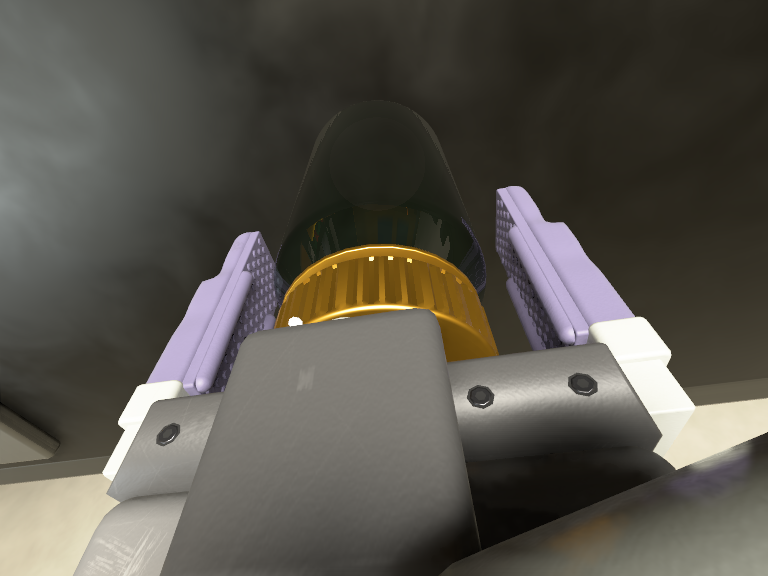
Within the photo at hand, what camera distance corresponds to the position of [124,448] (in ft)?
0.280

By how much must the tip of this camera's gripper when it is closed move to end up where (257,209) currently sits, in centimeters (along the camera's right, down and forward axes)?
(-7.2, -2.5, 6.0)

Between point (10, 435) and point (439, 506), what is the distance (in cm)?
47.1

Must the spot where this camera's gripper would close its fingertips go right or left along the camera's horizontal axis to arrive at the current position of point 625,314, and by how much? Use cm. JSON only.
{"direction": "right", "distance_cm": 5.8}

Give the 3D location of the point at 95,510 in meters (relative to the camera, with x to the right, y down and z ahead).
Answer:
(-1.636, 1.262, 2.118)

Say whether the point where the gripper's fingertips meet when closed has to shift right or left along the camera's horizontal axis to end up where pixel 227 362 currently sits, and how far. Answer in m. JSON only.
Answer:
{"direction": "left", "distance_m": 0.046}

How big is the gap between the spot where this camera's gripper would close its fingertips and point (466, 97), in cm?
8.6

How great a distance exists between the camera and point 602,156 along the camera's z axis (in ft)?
0.661

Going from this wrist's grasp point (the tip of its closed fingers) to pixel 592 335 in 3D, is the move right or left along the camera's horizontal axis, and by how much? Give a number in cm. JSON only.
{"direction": "right", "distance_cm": 4.9}

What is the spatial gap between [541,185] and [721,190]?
0.349 feet

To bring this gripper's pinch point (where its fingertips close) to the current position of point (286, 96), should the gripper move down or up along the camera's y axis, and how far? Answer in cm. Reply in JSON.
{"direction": "up", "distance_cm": 7.1}

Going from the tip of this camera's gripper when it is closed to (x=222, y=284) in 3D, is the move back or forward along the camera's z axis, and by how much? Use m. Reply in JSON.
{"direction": "back", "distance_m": 0.031}

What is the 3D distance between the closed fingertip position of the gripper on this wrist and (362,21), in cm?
9.4

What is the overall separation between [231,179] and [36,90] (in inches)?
3.57

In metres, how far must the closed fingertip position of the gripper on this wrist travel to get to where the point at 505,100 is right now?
0.097

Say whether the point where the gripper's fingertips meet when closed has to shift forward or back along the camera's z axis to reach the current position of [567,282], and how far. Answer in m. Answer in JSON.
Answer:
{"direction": "back", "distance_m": 0.059}

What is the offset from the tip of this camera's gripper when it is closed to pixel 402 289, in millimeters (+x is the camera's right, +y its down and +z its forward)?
(5, 21, -77)

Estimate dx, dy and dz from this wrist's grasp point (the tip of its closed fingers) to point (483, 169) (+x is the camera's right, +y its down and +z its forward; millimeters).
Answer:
(56, -44, 48)

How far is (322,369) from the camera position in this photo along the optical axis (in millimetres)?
51

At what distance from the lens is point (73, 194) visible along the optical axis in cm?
20.8
